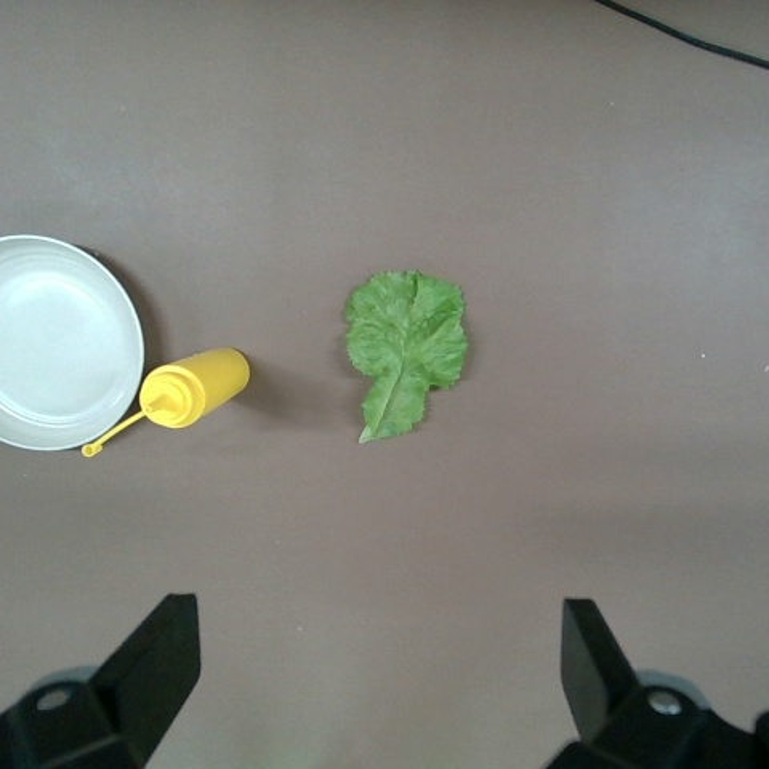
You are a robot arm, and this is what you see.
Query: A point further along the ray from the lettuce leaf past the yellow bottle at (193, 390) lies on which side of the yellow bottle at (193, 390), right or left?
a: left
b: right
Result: a
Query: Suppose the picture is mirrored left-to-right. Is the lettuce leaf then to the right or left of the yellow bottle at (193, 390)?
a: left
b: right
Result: a
